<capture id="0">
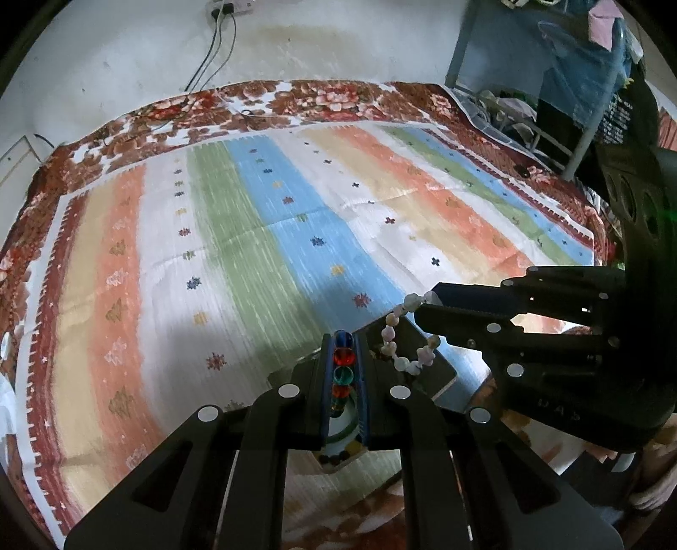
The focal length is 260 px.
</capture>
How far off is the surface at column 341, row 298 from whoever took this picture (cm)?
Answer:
33.0
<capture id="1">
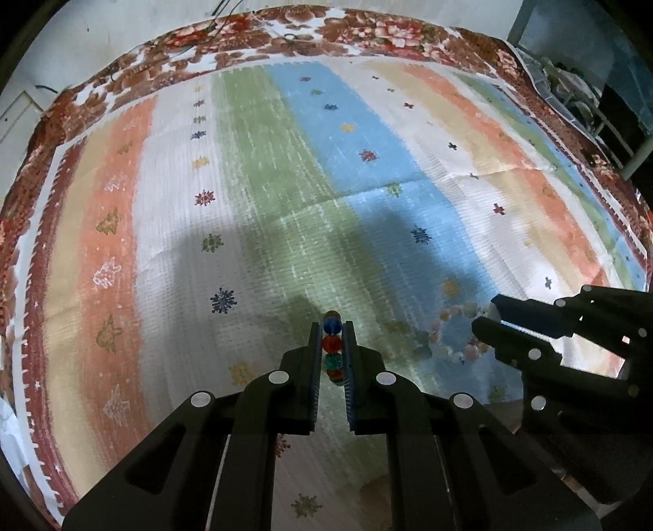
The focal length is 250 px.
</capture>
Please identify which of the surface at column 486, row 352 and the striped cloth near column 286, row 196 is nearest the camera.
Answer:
surface at column 486, row 352
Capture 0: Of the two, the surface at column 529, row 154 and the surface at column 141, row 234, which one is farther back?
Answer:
surface at column 529, row 154
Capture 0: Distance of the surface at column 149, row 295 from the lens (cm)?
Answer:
28.1
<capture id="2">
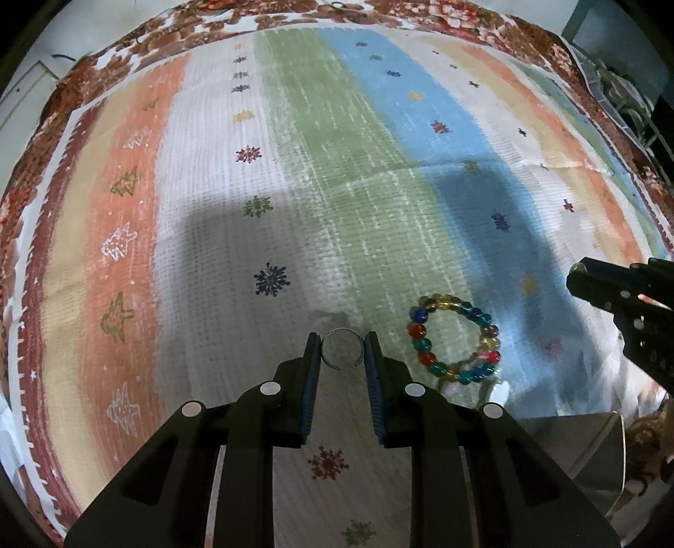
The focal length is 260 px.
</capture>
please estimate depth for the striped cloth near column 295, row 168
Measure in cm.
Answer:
18.9
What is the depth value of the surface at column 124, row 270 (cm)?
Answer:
15.0
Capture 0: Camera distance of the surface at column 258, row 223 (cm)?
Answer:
39.7
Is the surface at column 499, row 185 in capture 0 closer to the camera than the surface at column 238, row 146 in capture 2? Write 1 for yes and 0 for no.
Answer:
0
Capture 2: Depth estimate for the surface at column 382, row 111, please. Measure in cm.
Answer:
22.2
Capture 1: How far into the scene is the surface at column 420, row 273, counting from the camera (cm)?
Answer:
21.8
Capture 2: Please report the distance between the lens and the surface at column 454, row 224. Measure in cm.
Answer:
18.4
